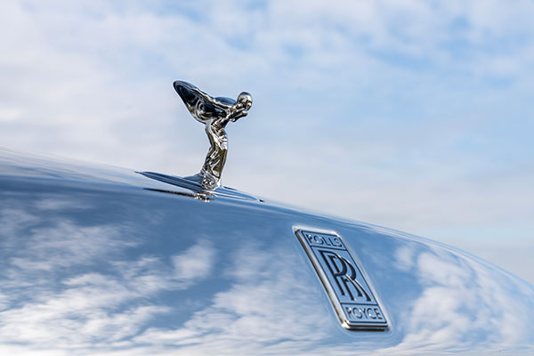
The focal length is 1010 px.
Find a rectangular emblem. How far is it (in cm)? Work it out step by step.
Position in the image: (343, 281)
Opposite edges: (309, 230), (374, 329)
Size in pixels = sqrt((374 - 309)^2 + (329 - 230)^2) = 118 px
Physical size ≈ 7.9 cm
Distance = focal length * physical size / size in pixels = 1010 * 7.9 / 118 = 67.6 cm
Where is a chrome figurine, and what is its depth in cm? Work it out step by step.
Position in the image: (213, 127)
Opposite edges: (210, 96), (214, 189)
Size in pixels = sqrt((214 - 210)^2 + (189 - 96)^2) = 93 px
Physical size ≈ 7.3 cm
Distance = focal length * physical size / size in pixels = 1010 * 7.3 / 93 = 79.3 cm
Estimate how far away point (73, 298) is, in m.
0.563
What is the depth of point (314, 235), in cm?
69.2
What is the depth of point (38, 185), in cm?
60.1
